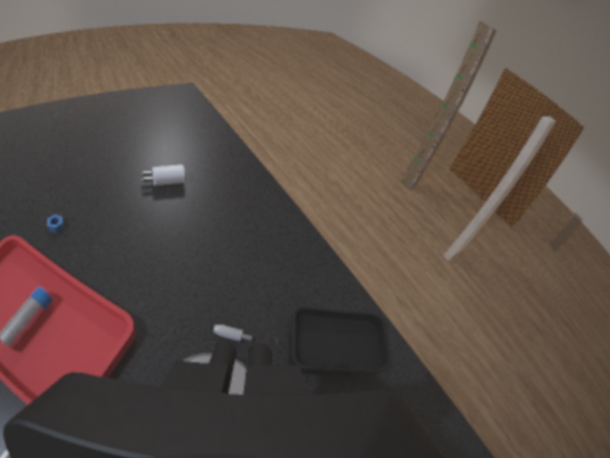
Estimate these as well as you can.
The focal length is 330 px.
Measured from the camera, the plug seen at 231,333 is 30.8 centimetres away.
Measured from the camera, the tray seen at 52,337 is 24.0 centimetres away.
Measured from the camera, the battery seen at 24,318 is 22.2 centimetres away.
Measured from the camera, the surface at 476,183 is 257.1 centimetres away.
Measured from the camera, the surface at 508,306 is 178.1 centimetres away.
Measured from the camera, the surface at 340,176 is 213.4 centimetres away.
